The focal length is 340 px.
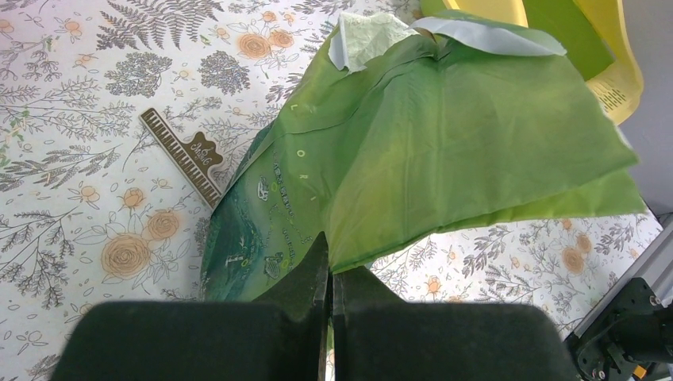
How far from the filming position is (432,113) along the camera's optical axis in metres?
0.120

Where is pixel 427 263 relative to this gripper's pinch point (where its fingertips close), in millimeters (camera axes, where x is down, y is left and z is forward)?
(65, -109, 258)

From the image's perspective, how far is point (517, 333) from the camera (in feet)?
0.103

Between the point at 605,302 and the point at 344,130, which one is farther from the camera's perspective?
the point at 605,302

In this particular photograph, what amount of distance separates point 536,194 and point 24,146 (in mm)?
411

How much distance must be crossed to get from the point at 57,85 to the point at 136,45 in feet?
0.295

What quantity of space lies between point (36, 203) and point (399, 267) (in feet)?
1.184

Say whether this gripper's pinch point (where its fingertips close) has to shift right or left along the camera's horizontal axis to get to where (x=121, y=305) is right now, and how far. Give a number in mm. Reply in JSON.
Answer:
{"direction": "left", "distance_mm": 19}

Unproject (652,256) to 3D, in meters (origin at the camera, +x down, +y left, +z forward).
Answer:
(0.101, -0.505, 0.542)

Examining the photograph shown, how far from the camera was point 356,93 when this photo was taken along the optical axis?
169mm

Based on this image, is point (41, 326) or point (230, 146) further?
point (230, 146)

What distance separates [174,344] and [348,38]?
0.178 metres

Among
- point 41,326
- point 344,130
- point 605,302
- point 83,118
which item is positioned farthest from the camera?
point 605,302

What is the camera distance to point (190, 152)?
358 mm

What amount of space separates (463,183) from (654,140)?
2.360 feet

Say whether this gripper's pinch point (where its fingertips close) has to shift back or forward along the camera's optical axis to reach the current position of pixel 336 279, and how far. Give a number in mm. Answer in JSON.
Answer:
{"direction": "back", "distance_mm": 57}

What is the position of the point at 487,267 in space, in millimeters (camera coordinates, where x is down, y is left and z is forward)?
(93, -191, 433)

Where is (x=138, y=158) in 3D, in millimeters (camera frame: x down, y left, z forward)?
(-36, 201, 341)

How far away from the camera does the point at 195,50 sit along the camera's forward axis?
404mm

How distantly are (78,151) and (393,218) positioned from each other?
0.353 meters

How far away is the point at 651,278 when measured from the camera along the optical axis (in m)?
0.525

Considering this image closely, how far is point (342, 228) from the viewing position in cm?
10.6

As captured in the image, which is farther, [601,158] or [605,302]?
[605,302]

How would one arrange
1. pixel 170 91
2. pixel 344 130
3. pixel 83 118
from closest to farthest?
pixel 344 130, pixel 83 118, pixel 170 91

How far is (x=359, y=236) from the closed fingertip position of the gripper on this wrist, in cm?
4.8

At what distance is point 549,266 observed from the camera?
468mm

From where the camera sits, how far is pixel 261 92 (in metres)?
0.414
